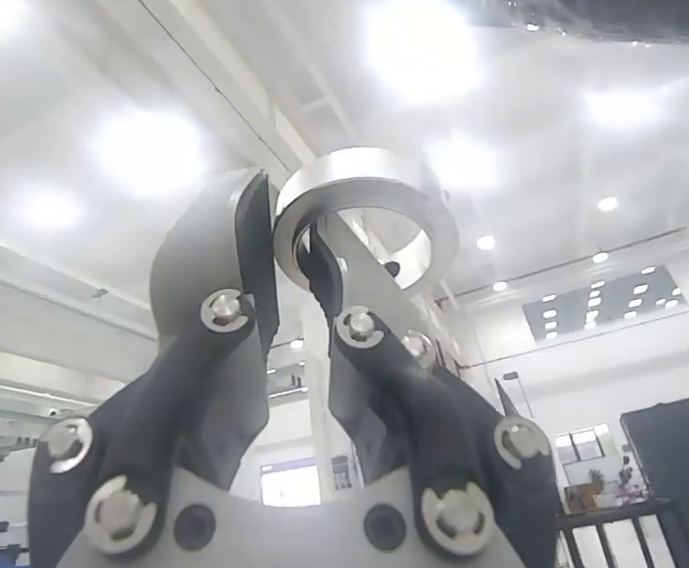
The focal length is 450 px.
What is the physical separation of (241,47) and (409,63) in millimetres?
1853

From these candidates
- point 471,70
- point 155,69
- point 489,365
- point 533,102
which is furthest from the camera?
point 489,365

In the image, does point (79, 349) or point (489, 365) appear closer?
point (79, 349)

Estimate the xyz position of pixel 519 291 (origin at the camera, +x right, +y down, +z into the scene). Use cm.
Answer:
(301.0, 11.8, 819.7)

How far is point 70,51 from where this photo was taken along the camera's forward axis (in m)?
3.445

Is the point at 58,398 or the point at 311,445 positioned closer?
the point at 58,398

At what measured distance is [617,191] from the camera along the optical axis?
6680mm

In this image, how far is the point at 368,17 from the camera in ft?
14.132

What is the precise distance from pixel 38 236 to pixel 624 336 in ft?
27.098

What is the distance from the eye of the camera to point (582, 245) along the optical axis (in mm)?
7618

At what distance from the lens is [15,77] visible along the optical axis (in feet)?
10.896

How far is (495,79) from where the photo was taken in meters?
5.023

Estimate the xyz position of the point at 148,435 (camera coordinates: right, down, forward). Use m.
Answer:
(-0.031, 0.024, 0.072)

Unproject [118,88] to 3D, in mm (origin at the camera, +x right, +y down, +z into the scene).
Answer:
(-2127, -1819, 3824)

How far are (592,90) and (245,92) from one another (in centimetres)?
408.6

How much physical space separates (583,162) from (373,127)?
9.785 ft

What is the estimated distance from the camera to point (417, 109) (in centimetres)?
524.9

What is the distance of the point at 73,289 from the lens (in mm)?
4658

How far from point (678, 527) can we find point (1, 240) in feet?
16.952

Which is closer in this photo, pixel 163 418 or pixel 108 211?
pixel 163 418

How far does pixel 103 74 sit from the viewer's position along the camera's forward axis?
3693mm

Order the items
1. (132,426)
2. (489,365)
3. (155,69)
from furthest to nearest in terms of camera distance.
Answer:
(489,365), (155,69), (132,426)

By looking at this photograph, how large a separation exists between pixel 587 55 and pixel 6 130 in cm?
601.7
